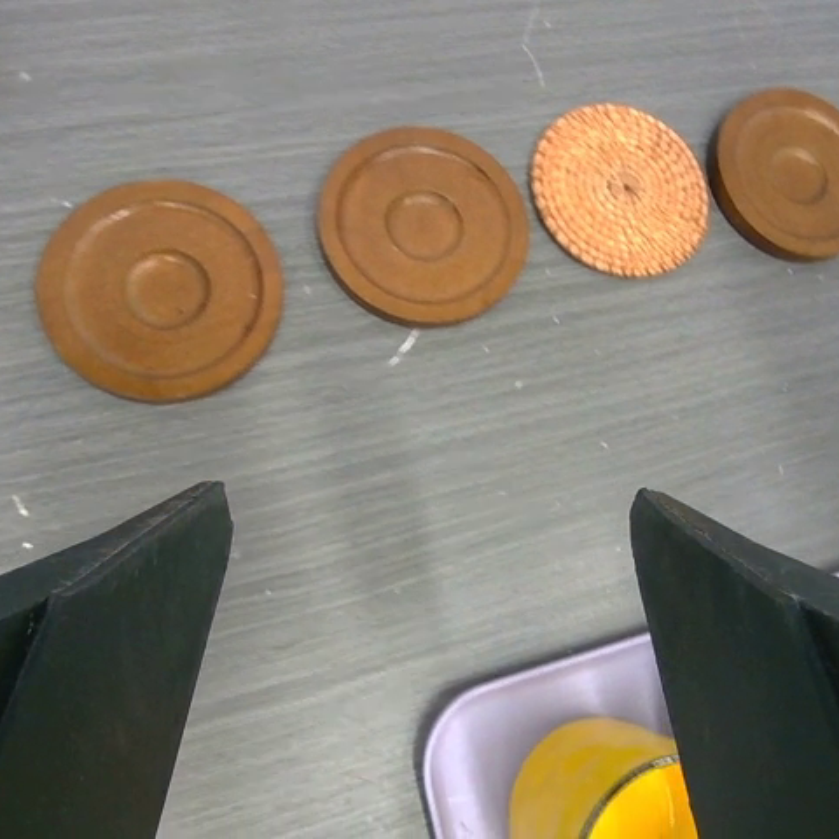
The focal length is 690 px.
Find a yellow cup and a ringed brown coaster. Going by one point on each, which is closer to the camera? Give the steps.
Yellow cup: at (600, 778), depth ≈ 24.3 cm
Ringed brown coaster: at (161, 278), depth ≈ 32.1 cm
Comparison: 24.3 < 32.1
Closer: yellow cup
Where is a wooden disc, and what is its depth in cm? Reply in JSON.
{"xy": [794, 170], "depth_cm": 40.6}
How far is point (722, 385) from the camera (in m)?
0.37
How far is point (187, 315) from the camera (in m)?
0.32
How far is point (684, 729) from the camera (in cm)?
11.7
